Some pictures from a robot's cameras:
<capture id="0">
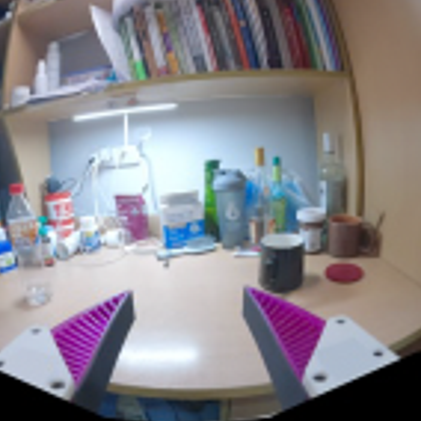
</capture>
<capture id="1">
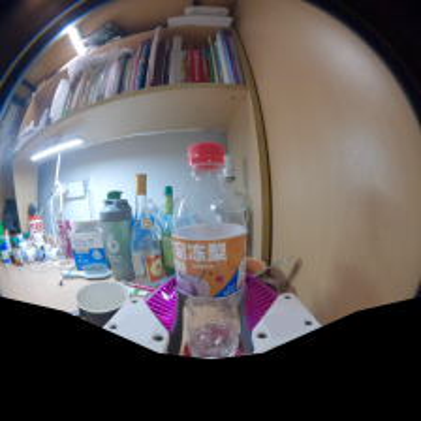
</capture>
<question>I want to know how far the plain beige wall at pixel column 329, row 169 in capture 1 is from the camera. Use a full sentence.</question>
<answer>The range from the camera to the plain beige wall at pixel column 329, row 169 in capture 1 is 14.6 centimetres.</answer>
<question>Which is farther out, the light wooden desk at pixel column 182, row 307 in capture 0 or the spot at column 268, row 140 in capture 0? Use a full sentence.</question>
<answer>From the camera's viewpoint, the farther of the light wooden desk at pixel column 182, row 307 in capture 0 and the spot at column 268, row 140 in capture 0 is the spot at column 268, row 140 in capture 0.</answer>
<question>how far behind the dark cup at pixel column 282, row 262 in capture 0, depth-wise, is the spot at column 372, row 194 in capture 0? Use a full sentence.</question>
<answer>Along the depth axis, the spot at column 372, row 194 in capture 0 lies beyond the dark cup at pixel column 282, row 262 in capture 0 by 12.1 centimetres.</answer>
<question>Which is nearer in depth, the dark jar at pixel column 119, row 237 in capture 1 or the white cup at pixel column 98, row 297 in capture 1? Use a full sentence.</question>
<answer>Of the white cup at pixel column 98, row 297 in capture 1 and the dark jar at pixel column 119, row 237 in capture 1, the one nearer the lens is the white cup.</answer>
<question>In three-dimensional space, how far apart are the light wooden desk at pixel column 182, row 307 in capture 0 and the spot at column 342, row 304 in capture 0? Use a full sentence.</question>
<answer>The light wooden desk at pixel column 182, row 307 in capture 0 and the spot at column 342, row 304 in capture 0 are 30.3 centimetres apart.</answer>
